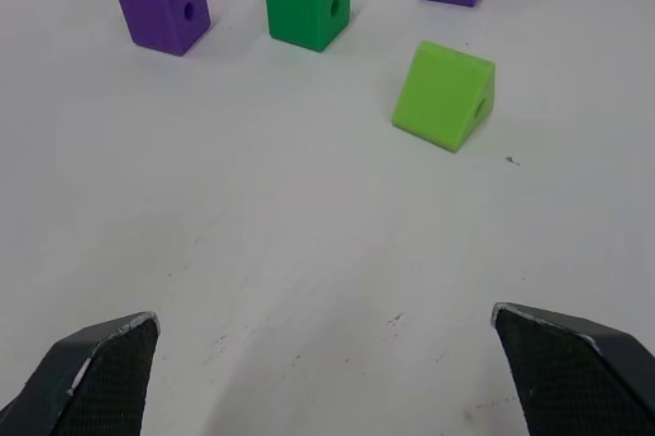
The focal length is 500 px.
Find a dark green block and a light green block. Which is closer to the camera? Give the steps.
Dark green block: at (306, 17), depth ≈ 22.3 cm
Light green block: at (446, 99), depth ≈ 18.0 cm
Compare the depths: 18.0 < 22.3
Closer: light green block
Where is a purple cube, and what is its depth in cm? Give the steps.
Location: (168, 19)
Edge pixels: (127, 22), (209, 22)
Apparent span = 209 - 127 = 82 px
True span ≈ 4.0 cm
Distance = focal length · true span / apparent span = 500 · 4.0 / 82 = 24.4 cm
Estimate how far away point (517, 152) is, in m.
0.18
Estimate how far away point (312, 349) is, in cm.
14.7
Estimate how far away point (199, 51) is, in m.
0.25
